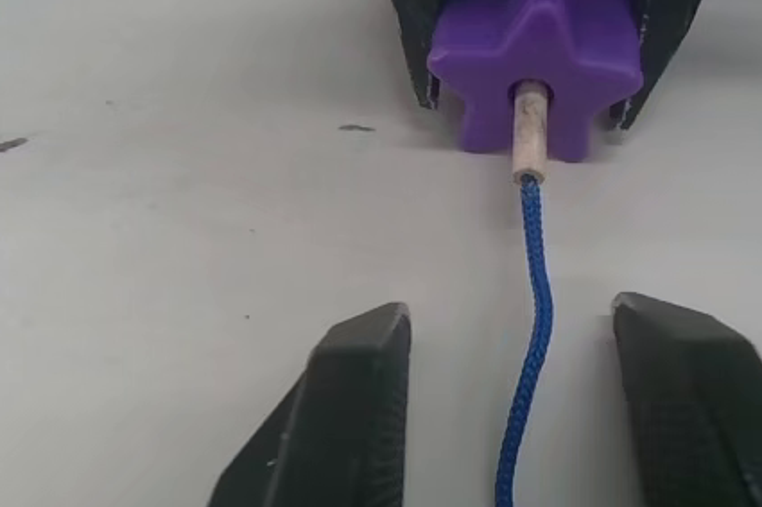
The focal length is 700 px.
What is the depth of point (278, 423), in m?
0.072
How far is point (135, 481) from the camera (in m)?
0.092
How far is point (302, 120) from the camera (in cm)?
12.8
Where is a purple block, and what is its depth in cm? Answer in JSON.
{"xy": [535, 29], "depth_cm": 10.5}
